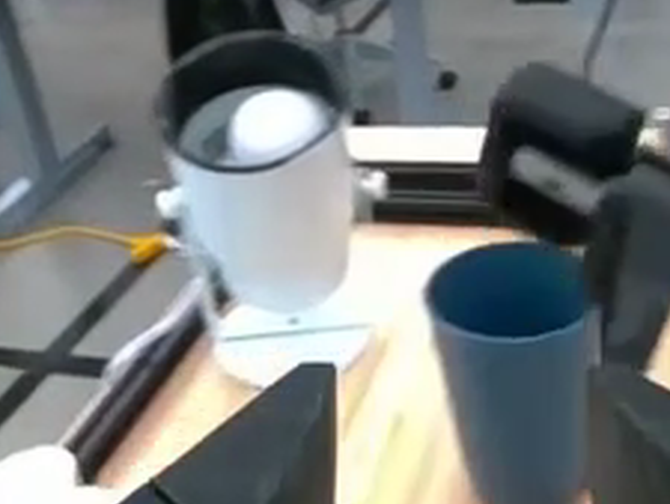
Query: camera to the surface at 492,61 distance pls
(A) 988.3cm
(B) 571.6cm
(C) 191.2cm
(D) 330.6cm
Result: D
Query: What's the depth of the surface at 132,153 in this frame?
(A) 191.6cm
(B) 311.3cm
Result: B
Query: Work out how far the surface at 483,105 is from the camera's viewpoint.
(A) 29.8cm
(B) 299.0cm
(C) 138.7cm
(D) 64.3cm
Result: B
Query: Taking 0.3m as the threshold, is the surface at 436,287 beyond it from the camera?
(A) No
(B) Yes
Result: B
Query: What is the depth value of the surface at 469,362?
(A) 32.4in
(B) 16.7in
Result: B
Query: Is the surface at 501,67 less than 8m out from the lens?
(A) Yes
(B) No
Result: A
